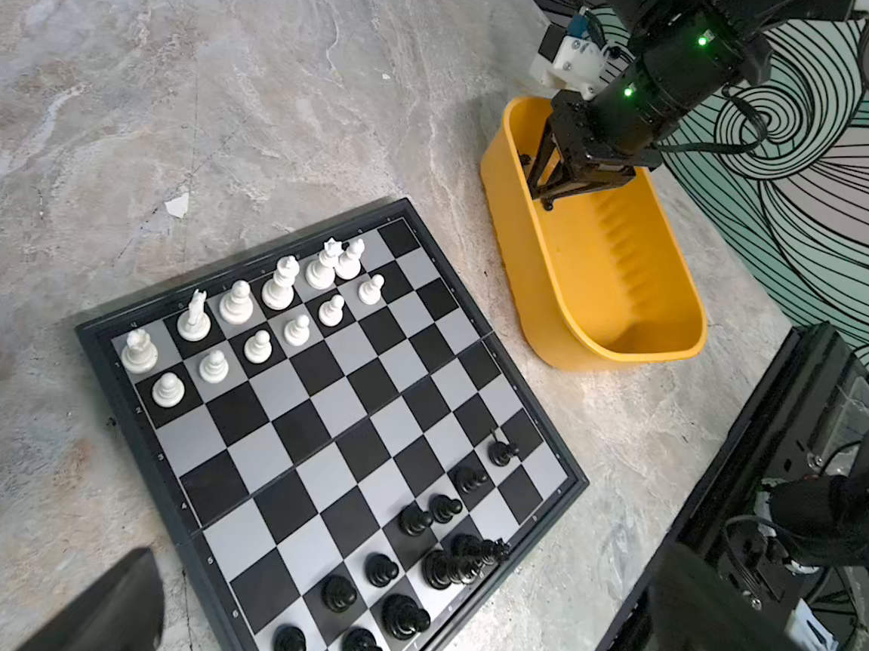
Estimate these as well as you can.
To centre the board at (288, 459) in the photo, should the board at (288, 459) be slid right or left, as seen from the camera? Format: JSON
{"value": "right"}
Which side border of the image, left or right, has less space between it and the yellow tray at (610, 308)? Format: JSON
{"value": "right"}
